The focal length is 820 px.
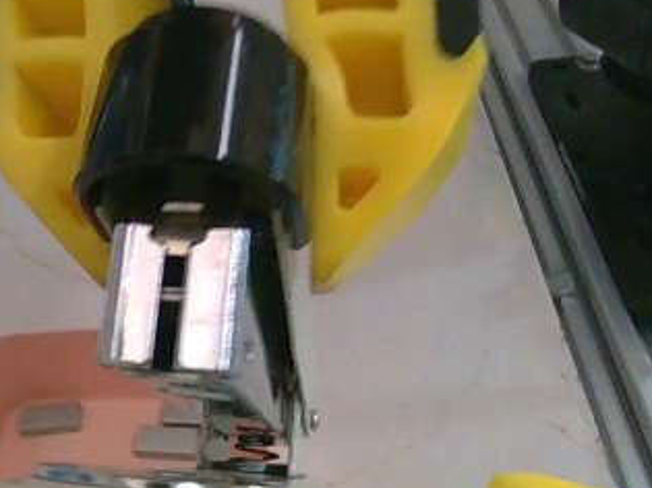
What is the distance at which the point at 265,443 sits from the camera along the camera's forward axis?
11.7 centimetres

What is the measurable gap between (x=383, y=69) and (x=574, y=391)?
292 mm

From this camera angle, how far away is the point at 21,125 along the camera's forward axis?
4.41 inches

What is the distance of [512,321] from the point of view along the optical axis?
40.0cm

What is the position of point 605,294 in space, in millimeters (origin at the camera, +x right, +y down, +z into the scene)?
(131, 24, 412)

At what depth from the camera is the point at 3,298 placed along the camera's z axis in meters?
0.406

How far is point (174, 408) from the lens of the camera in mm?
358

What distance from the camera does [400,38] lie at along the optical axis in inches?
4.26

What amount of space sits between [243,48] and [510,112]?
0.434m

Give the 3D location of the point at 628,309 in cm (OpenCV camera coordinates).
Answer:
(13.9, 3.0, 40.6)

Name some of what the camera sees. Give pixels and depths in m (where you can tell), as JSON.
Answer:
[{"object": "shallow pink rectangular tray", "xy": [15, 466]}, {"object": "slim stapler", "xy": [193, 342], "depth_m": 0.086}]

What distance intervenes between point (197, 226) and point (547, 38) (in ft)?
1.681

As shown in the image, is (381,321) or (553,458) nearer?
(553,458)

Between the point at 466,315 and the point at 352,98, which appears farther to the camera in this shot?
the point at 466,315

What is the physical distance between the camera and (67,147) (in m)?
0.112

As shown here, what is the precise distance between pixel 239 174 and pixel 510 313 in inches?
13.01

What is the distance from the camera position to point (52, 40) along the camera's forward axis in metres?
0.111

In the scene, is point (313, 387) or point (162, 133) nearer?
point (162, 133)
